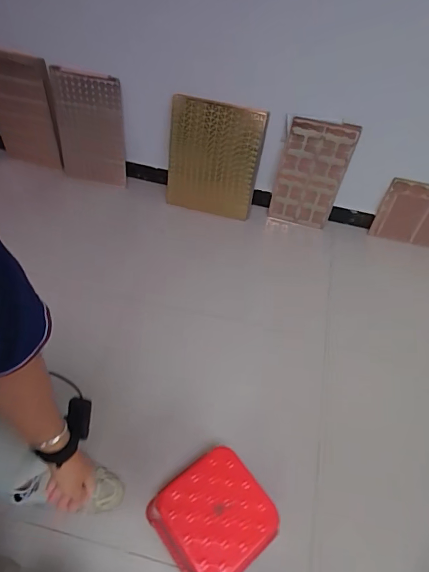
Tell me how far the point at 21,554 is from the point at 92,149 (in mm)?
1524

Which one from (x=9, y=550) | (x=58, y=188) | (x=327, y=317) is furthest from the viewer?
(x=327, y=317)

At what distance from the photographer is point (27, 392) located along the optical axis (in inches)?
19.80

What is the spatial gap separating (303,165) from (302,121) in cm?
18.2

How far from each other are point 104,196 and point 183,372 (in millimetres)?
923

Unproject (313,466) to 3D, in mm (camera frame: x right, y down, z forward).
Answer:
(419, 764, 1638)

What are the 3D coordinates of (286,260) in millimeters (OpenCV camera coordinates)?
(367, -133, 1953)

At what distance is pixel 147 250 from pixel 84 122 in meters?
0.622

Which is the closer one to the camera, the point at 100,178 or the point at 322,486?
the point at 322,486

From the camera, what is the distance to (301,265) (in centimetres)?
195.5

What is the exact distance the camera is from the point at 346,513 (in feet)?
5.087

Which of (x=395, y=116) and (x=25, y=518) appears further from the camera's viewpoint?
(x=395, y=116)

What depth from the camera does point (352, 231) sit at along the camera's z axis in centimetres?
183.3

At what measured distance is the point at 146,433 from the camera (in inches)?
63.08

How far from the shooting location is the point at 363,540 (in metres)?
1.551

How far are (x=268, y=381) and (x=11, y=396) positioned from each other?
1381 mm

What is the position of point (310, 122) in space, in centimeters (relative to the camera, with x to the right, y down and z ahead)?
(37.7, -64.4, 149.8)

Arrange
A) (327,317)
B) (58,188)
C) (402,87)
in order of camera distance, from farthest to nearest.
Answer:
(327,317) → (58,188) → (402,87)

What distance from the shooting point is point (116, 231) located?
1.809 meters

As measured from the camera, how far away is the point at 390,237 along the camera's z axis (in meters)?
1.801

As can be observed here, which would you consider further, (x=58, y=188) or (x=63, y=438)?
(x=58, y=188)

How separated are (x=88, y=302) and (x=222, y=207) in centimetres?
76.3

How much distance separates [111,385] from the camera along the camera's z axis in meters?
1.683
